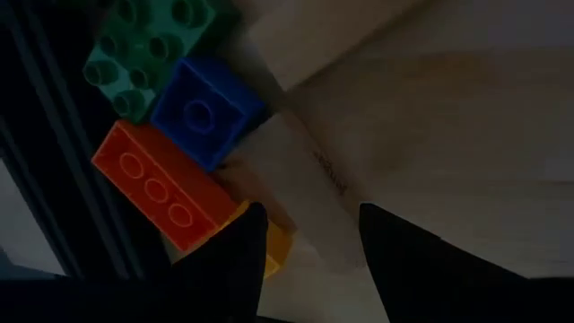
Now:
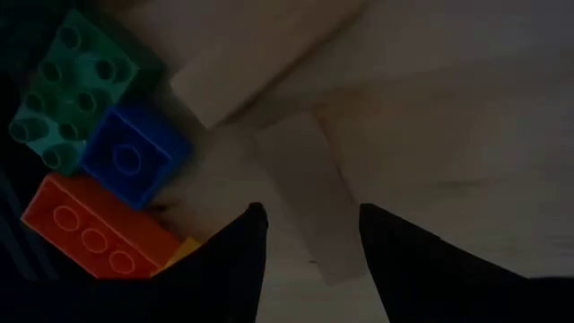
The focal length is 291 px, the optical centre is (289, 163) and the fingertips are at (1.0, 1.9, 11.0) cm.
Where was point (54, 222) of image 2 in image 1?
[120, 167]
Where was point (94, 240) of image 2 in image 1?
[156, 189]
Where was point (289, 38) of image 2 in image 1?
out of view
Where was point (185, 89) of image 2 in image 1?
[264, 42]
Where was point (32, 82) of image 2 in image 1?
[106, 23]
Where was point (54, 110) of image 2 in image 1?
[125, 54]
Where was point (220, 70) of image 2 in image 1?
[307, 23]
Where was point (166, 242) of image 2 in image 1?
[225, 203]
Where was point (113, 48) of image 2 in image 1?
out of view
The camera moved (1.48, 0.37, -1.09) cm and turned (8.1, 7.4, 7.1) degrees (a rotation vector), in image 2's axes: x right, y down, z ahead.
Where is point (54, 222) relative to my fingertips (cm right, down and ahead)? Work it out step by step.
Match in image 1: (120, 167)
Lens distortion: small
With the camera's turn undone = (120, 167) rotated by (-8.1, -7.4, -7.1) degrees = (66, 237)
Parallax in y = 237 - 222 = 15 px
Pixels from centre = 237 - 163 = 74 px
Depth = (focal length * move down - pixels from centre * move ahead) / parallax = (291 * 0.37 - 74 * (-1.09)) / 15 = (107.67 - (-80.66)) / 15 = 188.33 / 15 = 12.6 cm
Right of the camera = (x - centre x) * depth / focal length = (54 - 289) * 12.6 / 291 = -10.2 cm
Down from the camera = (y - centre y) * depth / focal length = (222 - 163) * 12.6 / 291 = 2.6 cm
Offset = (right, down, depth) - fingertips = (-10.2, 2.6, 12.6) - (1.0, 1.9, 11.0) = (-11.2, 0.7, 1.6) cm
If I closed now, would that point be between the fingertips? no
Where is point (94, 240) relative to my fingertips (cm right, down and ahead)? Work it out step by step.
Match in image 1: (156, 189)
Lens distortion: small, but there's too little parallax to triangulate reliably
Depth: about 13.3 cm
Right of the camera = (x - centre x) * depth / focal length = (94 - 289) * 13.3 / 291 = -8.9 cm
Down from the camera = (y - centre y) * depth / focal length = (240 - 163) * 13.3 / 291 = 3.5 cm
Offset = (right, down, depth) - fingertips = (-8.9, 3.5, 13.3) - (1.0, 1.9, 11.0) = (-9.9, 1.6, 2.3) cm
If I closed now, would that point be between the fingertips? no
